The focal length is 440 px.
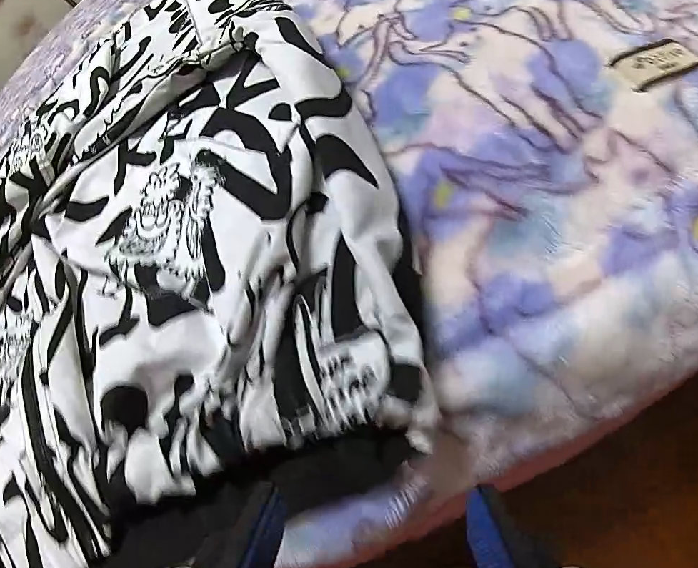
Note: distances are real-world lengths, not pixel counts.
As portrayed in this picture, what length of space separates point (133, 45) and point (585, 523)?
0.902m

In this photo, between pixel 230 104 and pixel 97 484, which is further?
pixel 230 104

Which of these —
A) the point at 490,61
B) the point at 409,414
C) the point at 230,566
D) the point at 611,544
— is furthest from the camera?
the point at 611,544

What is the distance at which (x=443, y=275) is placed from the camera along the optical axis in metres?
0.163

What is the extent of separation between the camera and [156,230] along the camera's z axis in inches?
9.26

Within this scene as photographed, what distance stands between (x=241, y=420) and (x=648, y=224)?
17.7 centimetres

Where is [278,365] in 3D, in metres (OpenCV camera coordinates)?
(-0.026, 0.030, 0.161)

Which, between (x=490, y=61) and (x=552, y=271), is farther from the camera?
(x=490, y=61)

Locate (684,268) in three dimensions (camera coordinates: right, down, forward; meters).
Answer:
(0.127, -0.014, 0.133)

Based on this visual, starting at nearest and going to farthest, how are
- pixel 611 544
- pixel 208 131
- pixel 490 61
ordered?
1. pixel 490 61
2. pixel 208 131
3. pixel 611 544

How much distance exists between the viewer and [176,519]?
162 mm

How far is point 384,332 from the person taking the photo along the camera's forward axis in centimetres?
15.0

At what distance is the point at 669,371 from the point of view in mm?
136

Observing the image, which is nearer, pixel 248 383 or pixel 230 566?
pixel 230 566

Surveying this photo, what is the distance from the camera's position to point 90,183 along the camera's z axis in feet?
0.959

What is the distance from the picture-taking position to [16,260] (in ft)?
1.080

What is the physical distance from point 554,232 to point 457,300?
0.048 m

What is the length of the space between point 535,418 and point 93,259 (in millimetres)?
264

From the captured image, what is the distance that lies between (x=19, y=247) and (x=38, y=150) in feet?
0.309

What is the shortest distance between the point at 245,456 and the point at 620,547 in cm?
66.8

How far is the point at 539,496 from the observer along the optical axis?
581 millimetres

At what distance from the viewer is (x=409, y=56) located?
214 millimetres

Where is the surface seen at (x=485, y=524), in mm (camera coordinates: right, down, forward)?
(32, 55, 87)
